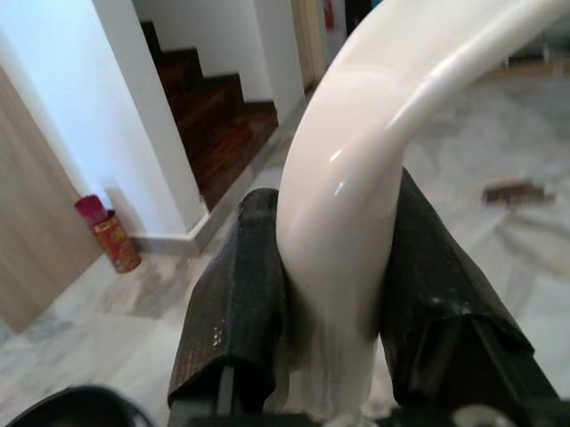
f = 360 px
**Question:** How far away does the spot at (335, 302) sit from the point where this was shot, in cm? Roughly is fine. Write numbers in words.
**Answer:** Six centimetres.

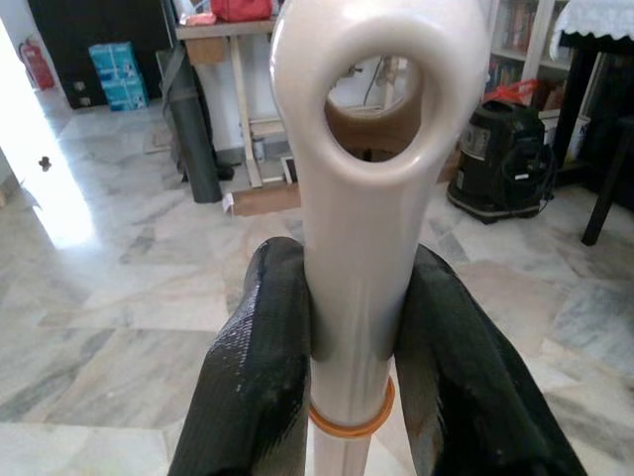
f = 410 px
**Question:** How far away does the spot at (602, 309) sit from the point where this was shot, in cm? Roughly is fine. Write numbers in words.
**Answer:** One hundred fourteen centimetres.

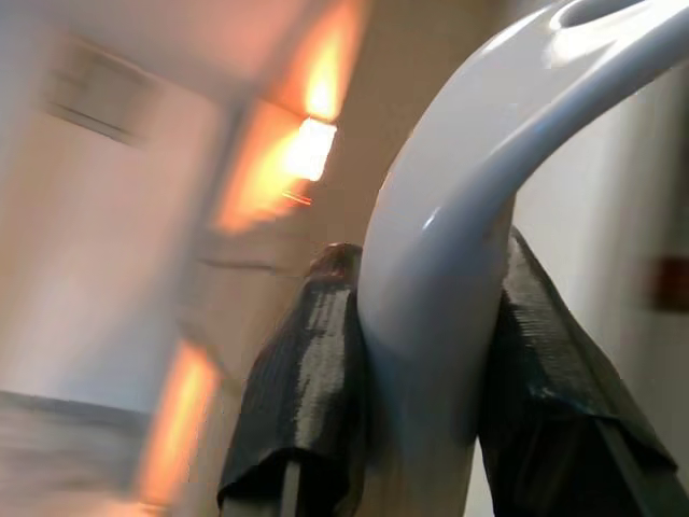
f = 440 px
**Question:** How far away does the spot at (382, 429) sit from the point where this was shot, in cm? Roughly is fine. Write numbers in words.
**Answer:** Seven centimetres.

